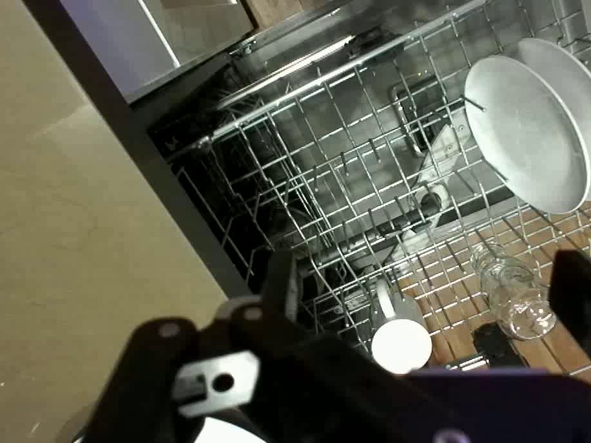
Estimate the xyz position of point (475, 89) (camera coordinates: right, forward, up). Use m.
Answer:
(0.217, 0.554, 0.160)

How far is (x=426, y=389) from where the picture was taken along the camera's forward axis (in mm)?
89

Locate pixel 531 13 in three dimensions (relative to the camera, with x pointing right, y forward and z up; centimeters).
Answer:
(28.3, 54.5, 25.1)

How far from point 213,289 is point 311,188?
0.339 metres

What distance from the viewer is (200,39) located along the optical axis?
1.927ft

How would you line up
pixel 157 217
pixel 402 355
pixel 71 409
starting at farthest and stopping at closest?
pixel 402 355 → pixel 71 409 → pixel 157 217

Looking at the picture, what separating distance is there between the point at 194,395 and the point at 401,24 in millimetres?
592

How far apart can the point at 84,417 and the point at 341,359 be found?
1.189 ft

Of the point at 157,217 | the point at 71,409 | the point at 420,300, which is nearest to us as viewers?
the point at 157,217

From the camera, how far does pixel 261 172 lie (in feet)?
2.031

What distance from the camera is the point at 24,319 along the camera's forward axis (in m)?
0.344

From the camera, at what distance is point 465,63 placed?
57.0 centimetres

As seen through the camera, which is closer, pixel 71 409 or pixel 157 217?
pixel 157 217

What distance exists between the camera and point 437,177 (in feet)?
2.124

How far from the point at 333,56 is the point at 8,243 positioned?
424 mm

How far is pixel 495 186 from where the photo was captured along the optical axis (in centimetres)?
64.6

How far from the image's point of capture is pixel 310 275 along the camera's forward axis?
0.687 meters

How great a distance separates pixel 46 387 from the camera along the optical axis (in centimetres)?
37.0

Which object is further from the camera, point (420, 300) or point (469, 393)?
point (420, 300)

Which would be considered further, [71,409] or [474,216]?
[474,216]

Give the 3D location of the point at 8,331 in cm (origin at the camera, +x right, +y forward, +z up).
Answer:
(-19.8, 34.7, -7.6)

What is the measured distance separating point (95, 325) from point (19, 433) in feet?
0.410

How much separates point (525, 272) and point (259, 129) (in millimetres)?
382
